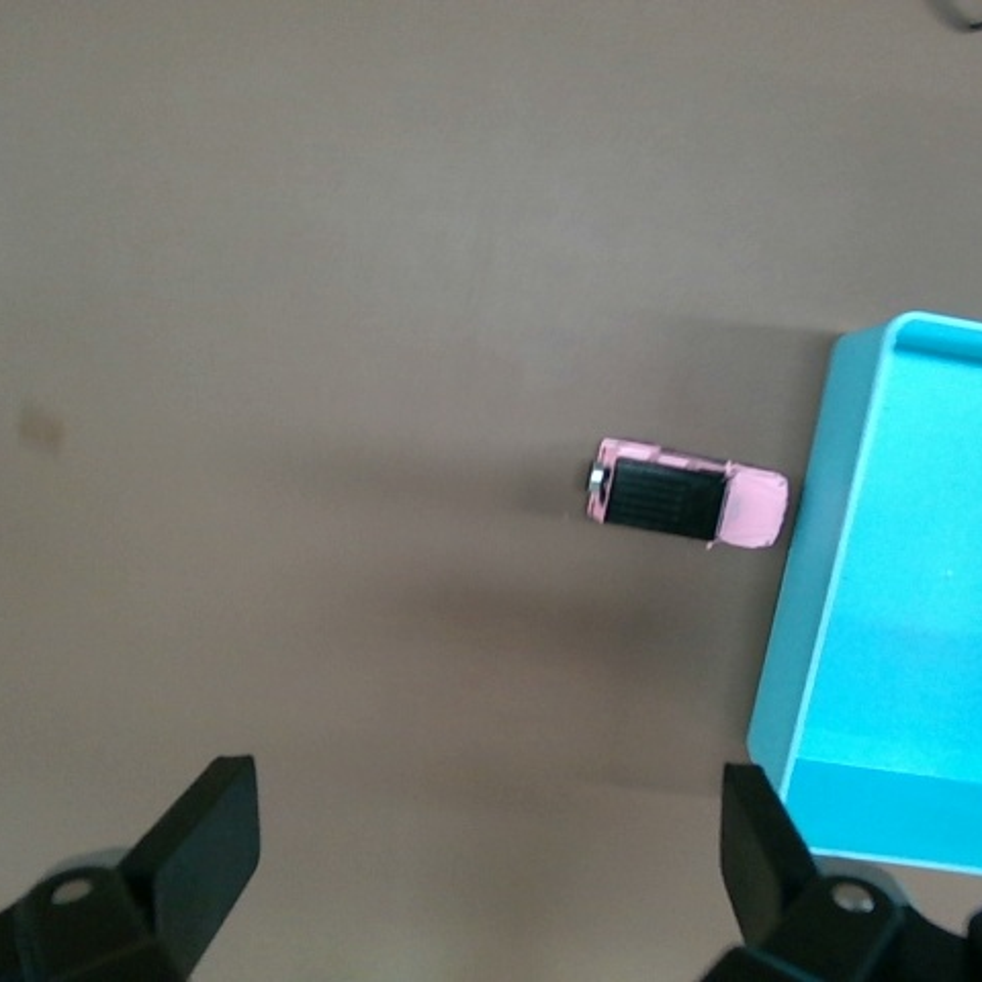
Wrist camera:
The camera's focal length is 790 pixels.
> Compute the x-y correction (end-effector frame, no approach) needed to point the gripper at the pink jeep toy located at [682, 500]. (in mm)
97 millimetres right / 17 millimetres up
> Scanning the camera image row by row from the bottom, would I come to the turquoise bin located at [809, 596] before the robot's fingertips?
No
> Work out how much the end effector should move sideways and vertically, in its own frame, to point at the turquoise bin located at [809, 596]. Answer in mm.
159 millimetres right / 30 millimetres down
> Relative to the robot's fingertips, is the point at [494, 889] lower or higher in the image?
Lower
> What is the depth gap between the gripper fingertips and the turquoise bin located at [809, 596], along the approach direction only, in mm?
Roughly 275 millimetres
